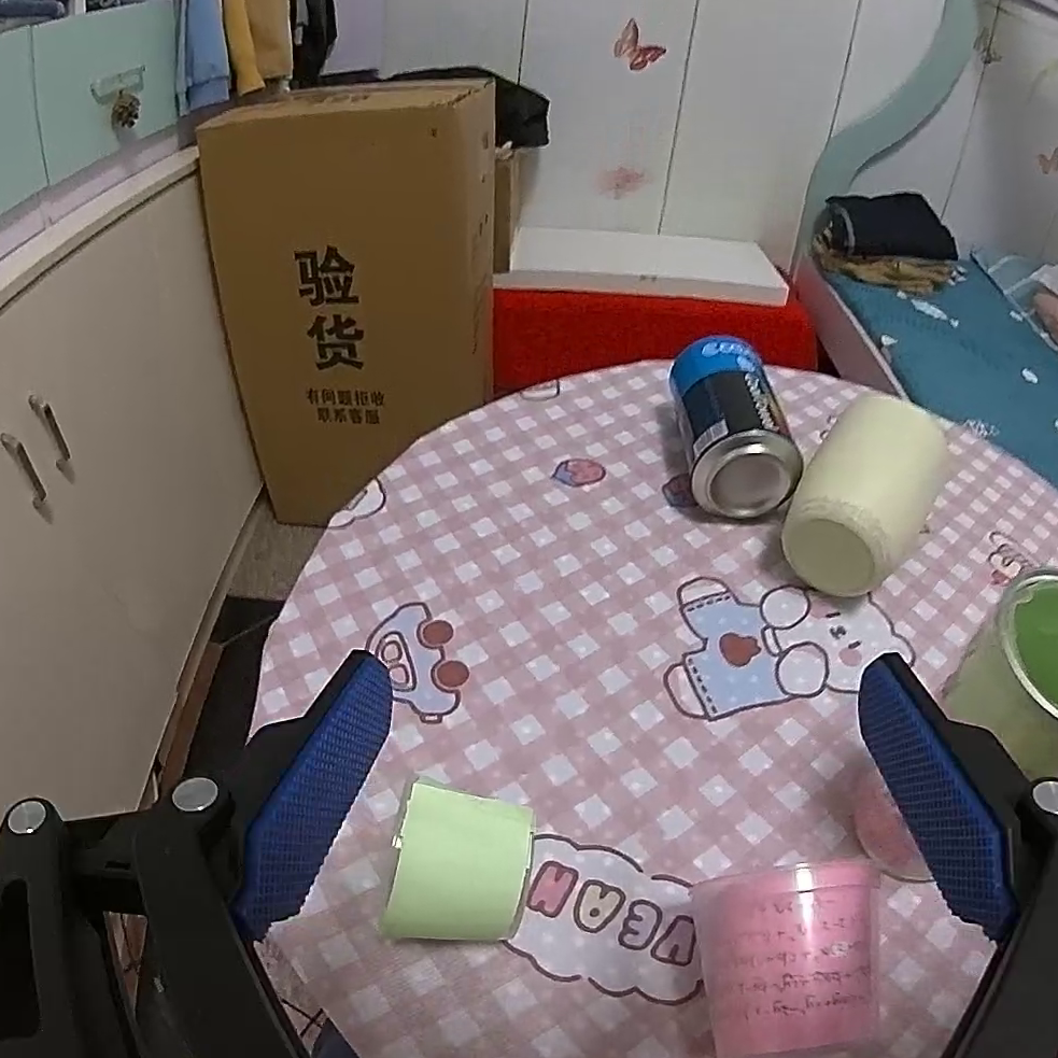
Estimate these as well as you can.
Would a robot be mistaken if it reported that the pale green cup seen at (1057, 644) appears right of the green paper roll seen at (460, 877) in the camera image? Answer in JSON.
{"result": "no"}
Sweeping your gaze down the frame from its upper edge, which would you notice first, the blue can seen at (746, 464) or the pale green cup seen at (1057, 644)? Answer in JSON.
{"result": "the blue can"}
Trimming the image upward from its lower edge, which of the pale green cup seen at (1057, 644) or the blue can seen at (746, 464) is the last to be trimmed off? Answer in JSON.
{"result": "the blue can"}
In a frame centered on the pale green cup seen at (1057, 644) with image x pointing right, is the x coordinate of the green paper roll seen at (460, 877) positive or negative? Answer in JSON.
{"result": "negative"}
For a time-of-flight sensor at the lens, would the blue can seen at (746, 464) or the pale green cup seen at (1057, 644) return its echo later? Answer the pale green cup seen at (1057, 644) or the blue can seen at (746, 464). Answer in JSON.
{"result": "the blue can"}
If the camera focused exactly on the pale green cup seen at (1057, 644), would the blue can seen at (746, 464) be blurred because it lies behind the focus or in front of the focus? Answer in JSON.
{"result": "behind the focus"}
